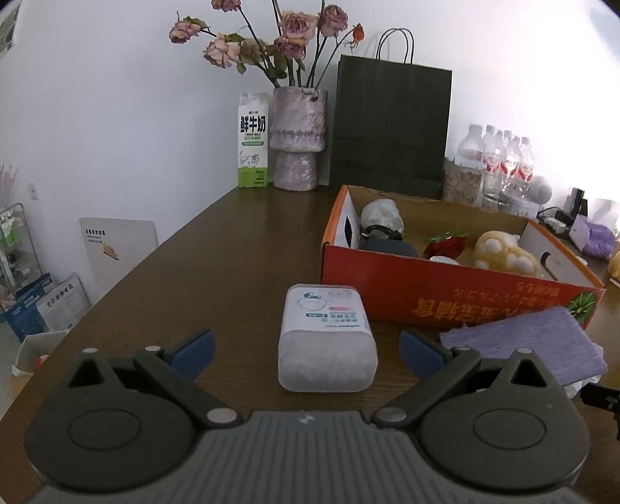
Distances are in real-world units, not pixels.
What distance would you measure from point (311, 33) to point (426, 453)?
61.5 centimetres

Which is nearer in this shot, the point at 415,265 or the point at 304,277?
the point at 415,265

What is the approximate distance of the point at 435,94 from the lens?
0.51 meters

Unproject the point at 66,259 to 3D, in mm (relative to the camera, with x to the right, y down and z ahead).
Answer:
(-1175, -1, 1043)

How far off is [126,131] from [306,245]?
79.2 centimetres

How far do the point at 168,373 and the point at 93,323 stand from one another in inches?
9.42

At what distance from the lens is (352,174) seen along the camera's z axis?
2.066 ft

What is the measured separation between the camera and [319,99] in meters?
0.57

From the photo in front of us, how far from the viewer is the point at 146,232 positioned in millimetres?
908

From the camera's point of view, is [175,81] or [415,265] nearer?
[415,265]

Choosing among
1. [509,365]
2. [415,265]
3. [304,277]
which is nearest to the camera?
[509,365]

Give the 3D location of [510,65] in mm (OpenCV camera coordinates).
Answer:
(557, -533, 511)

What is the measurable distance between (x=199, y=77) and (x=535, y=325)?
89.6 cm

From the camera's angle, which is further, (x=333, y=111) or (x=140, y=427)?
(x=333, y=111)

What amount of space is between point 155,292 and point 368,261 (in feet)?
0.75

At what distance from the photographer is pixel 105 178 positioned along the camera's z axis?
835 mm

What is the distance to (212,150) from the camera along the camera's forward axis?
2.478ft

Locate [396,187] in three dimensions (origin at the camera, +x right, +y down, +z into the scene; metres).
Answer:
(0.203, -0.165, 0.624)

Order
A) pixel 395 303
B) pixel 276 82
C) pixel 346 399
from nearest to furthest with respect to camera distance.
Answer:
pixel 346 399 → pixel 395 303 → pixel 276 82

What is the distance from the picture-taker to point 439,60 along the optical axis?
55.7cm

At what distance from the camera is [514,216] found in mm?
392

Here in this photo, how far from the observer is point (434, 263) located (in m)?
0.22

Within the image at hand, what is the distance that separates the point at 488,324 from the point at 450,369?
0.19 m
